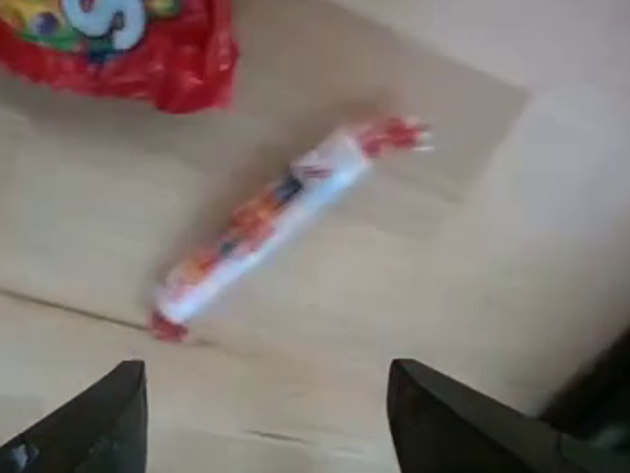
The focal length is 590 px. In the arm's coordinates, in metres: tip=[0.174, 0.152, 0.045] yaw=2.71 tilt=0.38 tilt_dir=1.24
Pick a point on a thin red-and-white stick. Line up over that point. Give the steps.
Thin red-and-white stick: pixel (276, 214)
Going straight down, the gripper lands at: (264, 230)
Offset right in the picture ≈ 0.002 m
Offset up in the picture ≈ 0.004 m
Picture right, in the arm's axes = (cos(yaw), sin(yaw)) = (cos(2.71), sin(2.71)) = (-0.908, 0.418)
Picture up, in the arm's axes = (-sin(yaw), cos(yaw)) = (-0.418, -0.908)
Move = offset right · picture right + offset up · picture up = 0.002 · (-0.908, 0.418) + 0.004 · (-0.418, -0.908) = (-0.003, -0.003) m
Goal = tip + move = (0.174, 0.152) + (-0.003, -0.003) = (0.171, 0.149) m
Distance to move = √((-0.003)² + (-0.003)²) = 0.004 m
Lined up to begin with (within 0.02 m)? 0.004 < 0.02, so yes
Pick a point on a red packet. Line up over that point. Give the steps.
Red packet: pixel (87, 22)
Going straight down, the gripper lands at: (264, 230)
Offset right in the picture ≈ -0.035 m
Offset up in the picture ≈ 0.052 m
Picture right, in the arm's axes = (cos(yaw), sin(yaw)) = (cos(2.71), sin(2.71)) = (-0.908, 0.418)
Picture up, in the arm's axes = (-sin(yaw), cos(yaw)) = (-0.418, -0.908)
Move = offset right · picture right + offset up · picture up = -0.035 · (-0.908, 0.418) + 0.052 · (-0.418, -0.908) = (0.010, -0.062) m
Goal = tip + move = (0.174, 0.152) + (0.010, -0.062) = (0.184, 0.090) m
Distance to move = √(0.010² + (-0.062)²) = 0.063 m
Lined up to begin with (within 0.02 m)? 0.063 ≥ 0.02, so no
